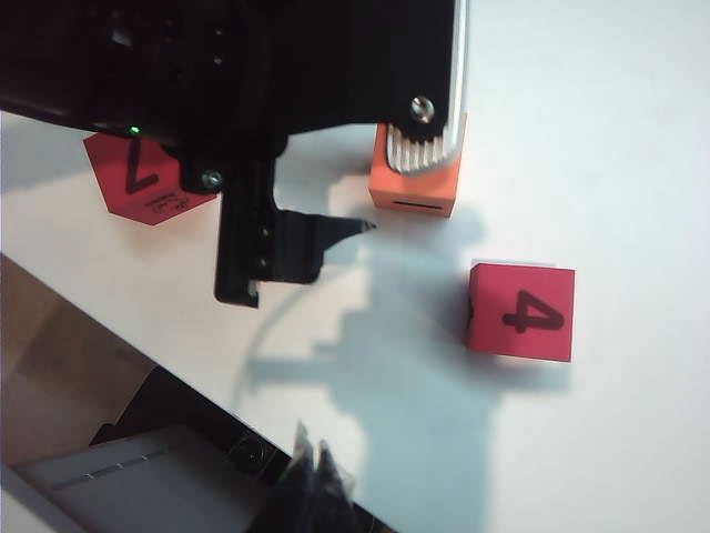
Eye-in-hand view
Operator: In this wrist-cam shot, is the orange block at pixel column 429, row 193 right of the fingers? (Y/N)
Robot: Y
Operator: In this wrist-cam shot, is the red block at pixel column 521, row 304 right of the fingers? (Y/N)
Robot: Y
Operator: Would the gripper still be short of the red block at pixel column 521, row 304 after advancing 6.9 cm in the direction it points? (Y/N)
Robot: Y
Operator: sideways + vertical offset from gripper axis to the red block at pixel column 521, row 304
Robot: right: 9.2 cm, down: 7.9 cm
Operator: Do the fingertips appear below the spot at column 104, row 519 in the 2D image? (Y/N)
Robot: N
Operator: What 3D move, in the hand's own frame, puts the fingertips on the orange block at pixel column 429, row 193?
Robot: right: 4.3 cm, down: 3.2 cm, forward: 20.1 cm
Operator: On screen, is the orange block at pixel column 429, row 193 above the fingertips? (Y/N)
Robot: Y
